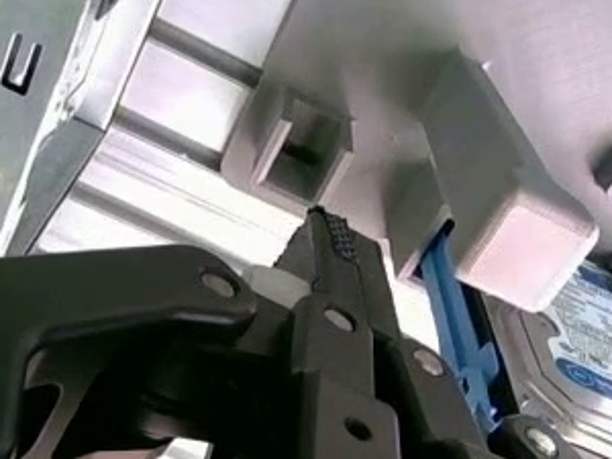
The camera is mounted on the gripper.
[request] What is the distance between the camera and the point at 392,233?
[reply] About 0.345 m
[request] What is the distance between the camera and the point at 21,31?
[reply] About 0.155 m
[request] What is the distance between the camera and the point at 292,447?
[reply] About 0.088 m
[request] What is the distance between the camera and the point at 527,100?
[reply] About 0.330 m
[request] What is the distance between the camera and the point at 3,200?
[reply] About 0.170 m
